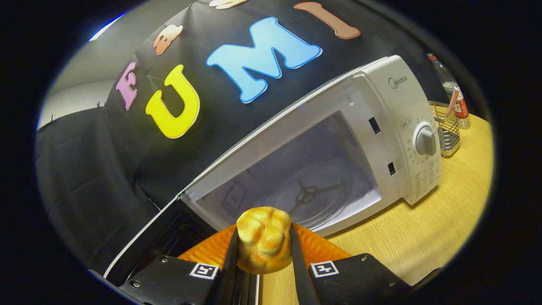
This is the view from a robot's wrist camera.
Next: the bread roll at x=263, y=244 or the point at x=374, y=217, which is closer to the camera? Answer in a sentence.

Checking the bread roll at x=263, y=244 against the point at x=374, y=217, the one with less depth is the bread roll at x=263, y=244.

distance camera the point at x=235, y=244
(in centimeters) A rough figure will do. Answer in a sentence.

Relative to the camera, the point at x=235, y=244 sits at a depth of 10 cm.

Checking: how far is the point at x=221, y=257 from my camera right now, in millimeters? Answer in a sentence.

The point at x=221, y=257 is at a depth of 73 mm.

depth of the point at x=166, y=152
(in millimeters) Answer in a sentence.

The point at x=166, y=152 is at a depth of 620 mm.

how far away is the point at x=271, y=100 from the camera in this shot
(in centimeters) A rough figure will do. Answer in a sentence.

From the viewpoint of this photo, the point at x=271, y=100 is 52 cm away.

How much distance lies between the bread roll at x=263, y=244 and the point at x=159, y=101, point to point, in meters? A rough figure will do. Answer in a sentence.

The 3D distance between the bread roll at x=263, y=244 and the point at x=159, y=101 comes to 0.78 m.

